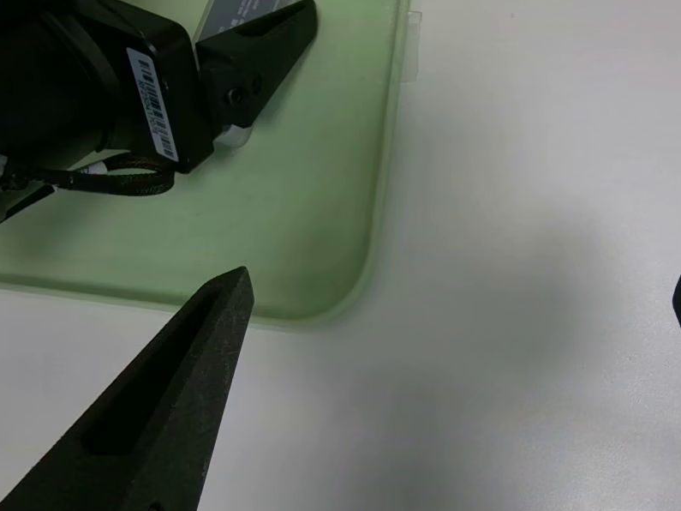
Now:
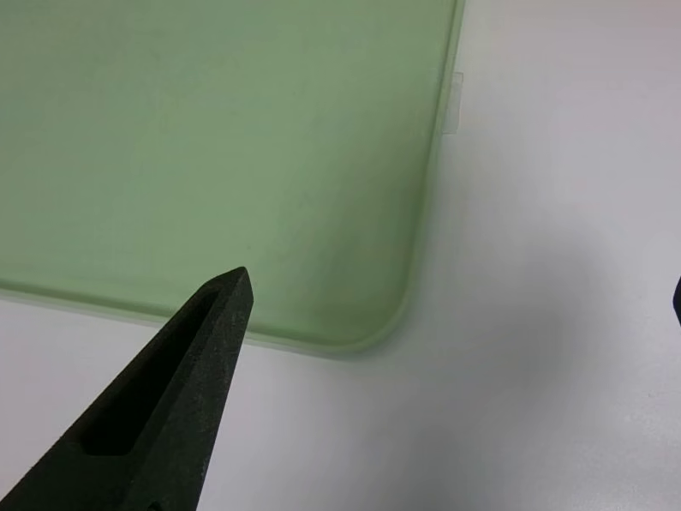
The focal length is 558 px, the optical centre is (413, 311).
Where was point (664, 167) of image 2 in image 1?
[643, 108]
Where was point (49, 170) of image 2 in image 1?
out of view
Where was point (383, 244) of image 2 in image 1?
[343, 206]
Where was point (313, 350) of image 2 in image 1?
[275, 324]
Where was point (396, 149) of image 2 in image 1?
[352, 100]
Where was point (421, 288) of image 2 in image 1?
[386, 252]
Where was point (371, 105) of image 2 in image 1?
[322, 52]
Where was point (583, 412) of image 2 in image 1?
[562, 377]
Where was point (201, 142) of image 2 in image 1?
hidden
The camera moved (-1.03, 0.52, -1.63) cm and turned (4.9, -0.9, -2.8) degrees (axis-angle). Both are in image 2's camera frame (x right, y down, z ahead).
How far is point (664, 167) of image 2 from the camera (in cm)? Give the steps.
Match in image 1: (643, 108)
Lens distortion: small
With the camera's turn undone = (643, 108) rotated by (-4.9, 0.9, 2.8) degrees = (656, 171)
Parallax in x = 656 - 664 = -8 px, too small to triangulate
Depth ≈ 23.7 cm
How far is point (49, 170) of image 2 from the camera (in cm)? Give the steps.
Match in image 1: out of view, so can't triangulate
Depth ≈ 30.7 cm
